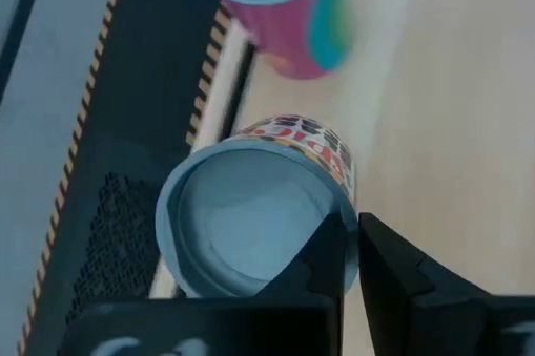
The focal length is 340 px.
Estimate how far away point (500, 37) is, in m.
0.155
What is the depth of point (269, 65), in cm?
16.5
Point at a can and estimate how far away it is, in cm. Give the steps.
Pixel: (253, 191)
Opposite edges: (157, 210), (355, 202)
Apparent size = √((355 − 157)² + (210 − 202)²) = 198 px
Physical size ≈ 6.0 cm
Distance = focal length × physical size / apparent size = 340 × 6.0 / 198 = 10.3 cm
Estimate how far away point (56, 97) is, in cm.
90.3
